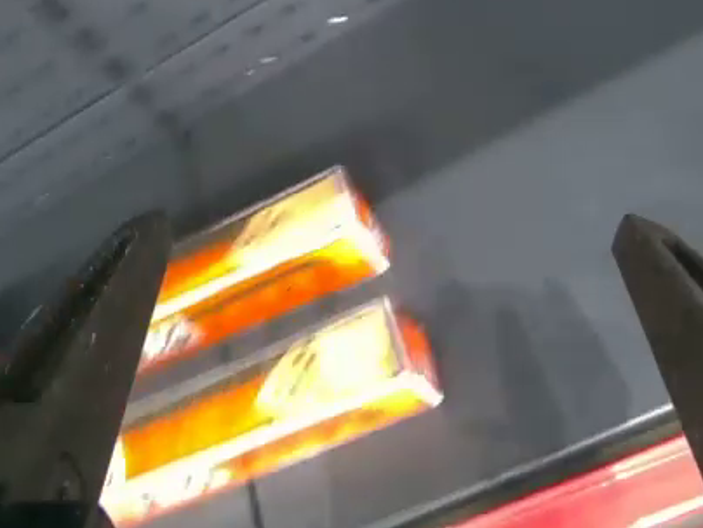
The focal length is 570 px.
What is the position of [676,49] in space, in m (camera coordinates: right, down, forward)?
(0.161, -0.106, 0.282)

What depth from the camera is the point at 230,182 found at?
0.353m

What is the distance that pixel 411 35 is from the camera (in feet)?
1.143

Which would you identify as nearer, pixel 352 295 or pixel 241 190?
pixel 352 295

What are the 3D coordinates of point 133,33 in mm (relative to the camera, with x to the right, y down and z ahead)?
(-128, -134, 330)

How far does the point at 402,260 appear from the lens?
11.24 inches

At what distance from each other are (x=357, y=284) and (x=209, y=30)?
18.5cm

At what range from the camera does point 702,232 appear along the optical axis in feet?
0.788

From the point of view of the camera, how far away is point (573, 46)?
11.97 inches

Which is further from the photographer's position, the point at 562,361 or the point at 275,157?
the point at 275,157

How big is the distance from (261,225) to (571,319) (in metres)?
0.146

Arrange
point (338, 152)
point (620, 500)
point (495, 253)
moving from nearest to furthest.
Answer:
point (620, 500) < point (495, 253) < point (338, 152)

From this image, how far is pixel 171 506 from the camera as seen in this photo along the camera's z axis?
0.880 feet

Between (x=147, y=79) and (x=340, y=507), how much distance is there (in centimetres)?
27.5

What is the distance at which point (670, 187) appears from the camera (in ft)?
0.831

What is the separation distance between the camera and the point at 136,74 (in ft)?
1.148

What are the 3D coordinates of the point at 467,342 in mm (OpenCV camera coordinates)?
(52, 35, 255)

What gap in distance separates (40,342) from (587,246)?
22.9 centimetres

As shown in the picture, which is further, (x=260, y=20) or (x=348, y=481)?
(x=260, y=20)

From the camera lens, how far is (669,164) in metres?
0.258

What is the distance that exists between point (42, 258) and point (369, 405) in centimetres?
27.8

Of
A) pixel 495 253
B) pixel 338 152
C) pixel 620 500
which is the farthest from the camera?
pixel 338 152

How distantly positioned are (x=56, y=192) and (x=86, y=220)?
0.106ft
